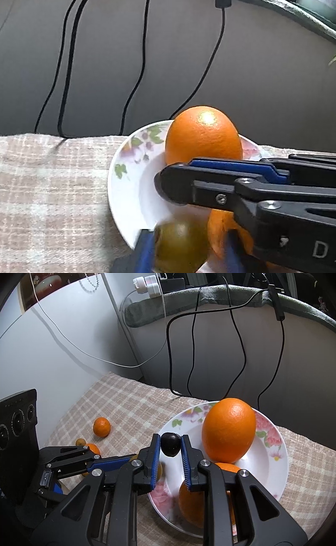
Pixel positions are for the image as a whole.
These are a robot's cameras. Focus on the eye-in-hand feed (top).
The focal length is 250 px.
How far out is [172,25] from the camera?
32.7cm

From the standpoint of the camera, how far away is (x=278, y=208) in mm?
70

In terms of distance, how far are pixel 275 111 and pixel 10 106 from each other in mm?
470

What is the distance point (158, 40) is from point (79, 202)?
0.807ft

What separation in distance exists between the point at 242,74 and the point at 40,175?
336 mm

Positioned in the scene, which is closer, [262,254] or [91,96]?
[262,254]

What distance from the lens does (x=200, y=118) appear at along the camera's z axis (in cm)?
19.4

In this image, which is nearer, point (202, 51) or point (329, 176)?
point (329, 176)

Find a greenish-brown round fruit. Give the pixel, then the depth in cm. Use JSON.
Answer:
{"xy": [182, 248], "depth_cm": 10.2}

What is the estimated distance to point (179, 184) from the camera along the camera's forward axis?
126 millimetres

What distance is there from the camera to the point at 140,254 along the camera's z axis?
0.09m

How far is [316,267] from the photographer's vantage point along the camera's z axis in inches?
2.13

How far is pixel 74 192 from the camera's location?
0.624 ft

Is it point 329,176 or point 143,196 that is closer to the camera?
point 329,176

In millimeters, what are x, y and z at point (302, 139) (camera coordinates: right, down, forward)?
(318, 0, 542)

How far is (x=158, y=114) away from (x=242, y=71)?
0.507ft

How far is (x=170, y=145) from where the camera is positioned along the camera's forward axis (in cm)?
19.9

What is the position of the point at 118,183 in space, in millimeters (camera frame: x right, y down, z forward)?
(-35, 32, 171)
